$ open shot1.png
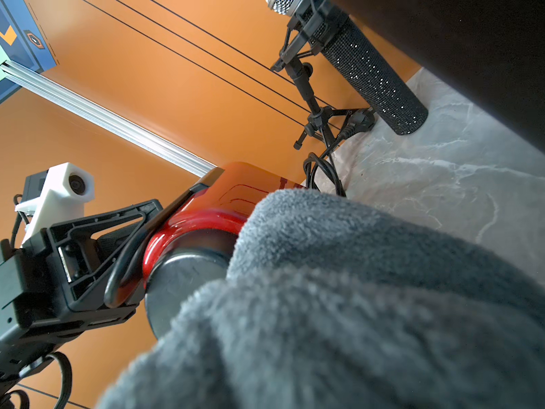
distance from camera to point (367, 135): 40.8 cm
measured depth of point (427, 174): 24.5 cm
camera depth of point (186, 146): 70.4 cm
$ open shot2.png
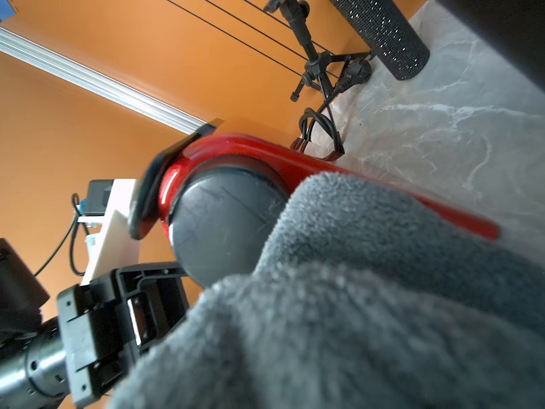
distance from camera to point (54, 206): 58.4 cm
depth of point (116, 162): 64.7 cm
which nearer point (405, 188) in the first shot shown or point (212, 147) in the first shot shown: point (405, 188) in the first shot shown
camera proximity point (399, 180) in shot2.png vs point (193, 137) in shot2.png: point (193, 137) in shot2.png
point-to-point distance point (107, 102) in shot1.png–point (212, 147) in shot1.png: 34.1 cm
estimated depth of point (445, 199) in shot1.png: 21.3 cm
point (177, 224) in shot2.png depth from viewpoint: 10.4 cm
